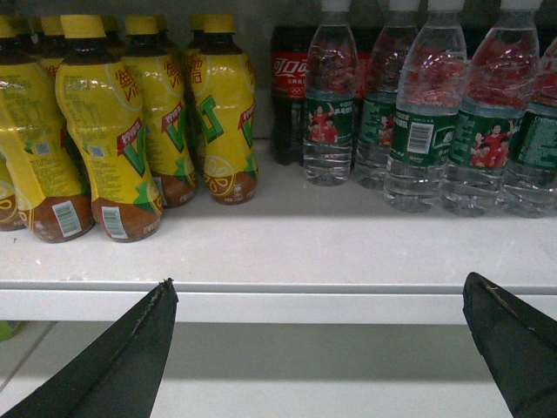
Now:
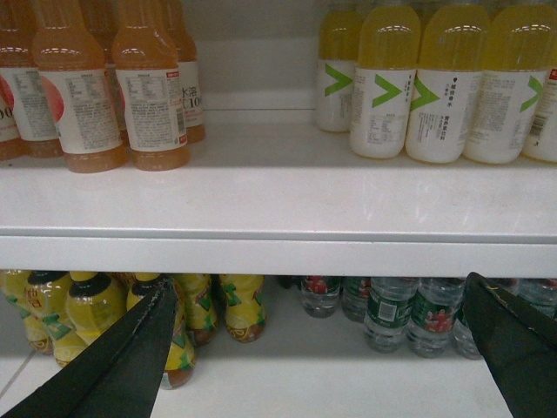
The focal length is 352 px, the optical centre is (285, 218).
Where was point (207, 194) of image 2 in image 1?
out of view
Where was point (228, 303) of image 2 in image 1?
[207, 137]
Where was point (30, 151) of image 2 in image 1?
out of view
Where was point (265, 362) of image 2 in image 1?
[256, 221]
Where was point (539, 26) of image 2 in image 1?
out of view
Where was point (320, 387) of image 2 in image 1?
[330, 241]
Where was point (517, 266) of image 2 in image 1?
out of view
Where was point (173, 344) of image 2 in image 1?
[126, 161]
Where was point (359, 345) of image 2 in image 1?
[379, 207]
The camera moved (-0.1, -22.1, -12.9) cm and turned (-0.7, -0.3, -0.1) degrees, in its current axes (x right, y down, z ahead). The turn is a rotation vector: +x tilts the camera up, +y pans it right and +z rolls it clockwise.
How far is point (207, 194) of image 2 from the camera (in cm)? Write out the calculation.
Same point in image 1: out of view, so can't triangulate
Estimated depth ≈ 33.5 cm
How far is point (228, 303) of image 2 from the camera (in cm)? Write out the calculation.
Same point in image 1: (207, 137)
Lens distortion: small
Without the rotation = (207, 137) rotated by (0.7, 0.3, 0.1) degrees = (209, 132)
Disparity in y = 132 − 303 = -171 px
Pixels from centre = 132 − 218 = -86 px
Depth = (focal length × move down − pixels from centre × move ahead) ÷ disparity = (352 × (-22.1) − (-86) × (-12.9)) ÷ (-171) = (-7779.2 − 1109.4) ÷ (-171) = -8888.6 ÷ (-171) = 52.0 cm
